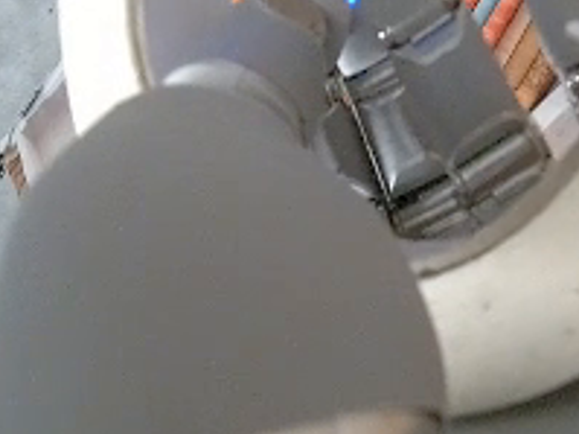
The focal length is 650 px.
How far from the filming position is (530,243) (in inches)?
3.06

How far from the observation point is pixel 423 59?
0.12 metres

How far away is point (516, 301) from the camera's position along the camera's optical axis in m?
0.08

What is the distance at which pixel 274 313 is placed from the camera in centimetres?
4.9

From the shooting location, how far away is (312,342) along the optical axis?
0.160 ft

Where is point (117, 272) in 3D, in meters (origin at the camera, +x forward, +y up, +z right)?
(0.050, -0.004, -0.012)

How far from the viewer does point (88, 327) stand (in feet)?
0.16

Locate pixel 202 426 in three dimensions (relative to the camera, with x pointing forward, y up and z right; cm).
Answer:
(4.4, -1.3, -0.5)

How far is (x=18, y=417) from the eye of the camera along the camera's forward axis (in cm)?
4.6

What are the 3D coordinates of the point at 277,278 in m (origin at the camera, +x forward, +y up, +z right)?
(0.051, -0.004, -0.001)

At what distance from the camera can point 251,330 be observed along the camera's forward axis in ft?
0.16

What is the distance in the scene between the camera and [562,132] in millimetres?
481
